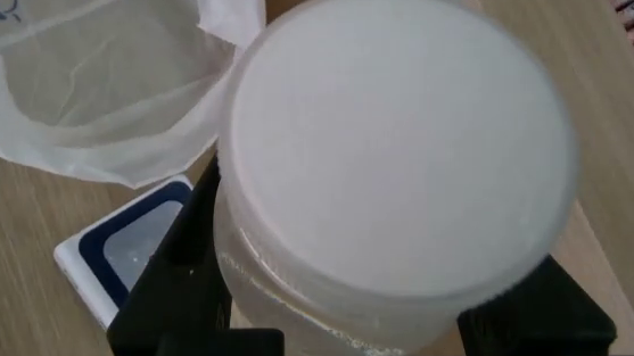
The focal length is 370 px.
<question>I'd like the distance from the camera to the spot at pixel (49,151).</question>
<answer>Close to 0.24 m.</answer>
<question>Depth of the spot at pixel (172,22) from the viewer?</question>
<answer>It's about 0.38 m away.</answer>
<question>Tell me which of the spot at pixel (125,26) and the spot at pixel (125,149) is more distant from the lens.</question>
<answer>It's the spot at pixel (125,26).</answer>
